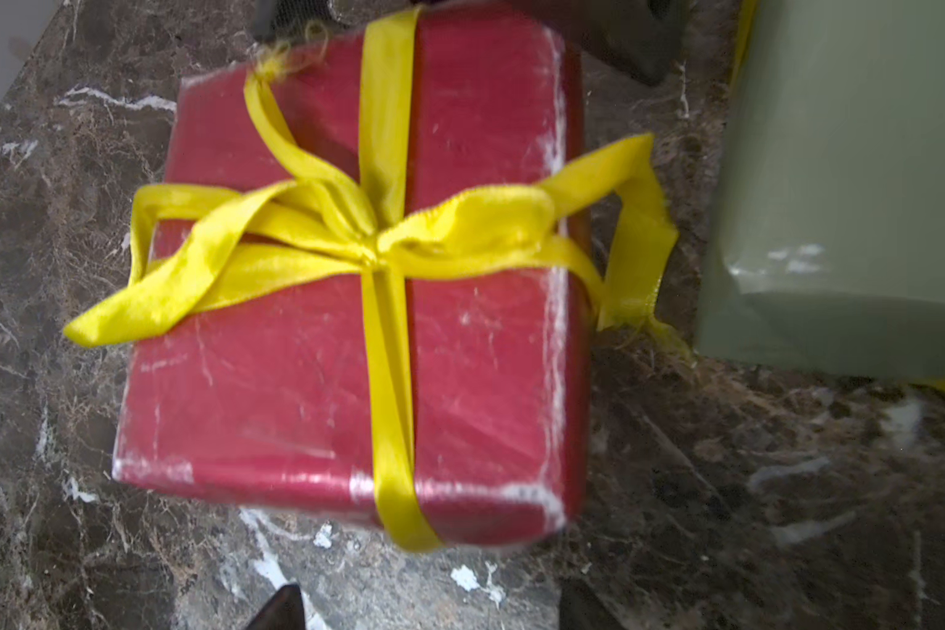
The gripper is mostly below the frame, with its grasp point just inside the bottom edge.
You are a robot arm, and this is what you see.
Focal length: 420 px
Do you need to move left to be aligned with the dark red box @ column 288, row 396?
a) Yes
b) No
a
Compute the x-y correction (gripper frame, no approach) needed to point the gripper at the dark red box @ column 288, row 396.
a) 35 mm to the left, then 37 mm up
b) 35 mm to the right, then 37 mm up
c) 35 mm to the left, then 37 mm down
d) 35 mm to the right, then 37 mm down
a
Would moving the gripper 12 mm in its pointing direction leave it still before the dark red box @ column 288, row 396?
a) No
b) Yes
b
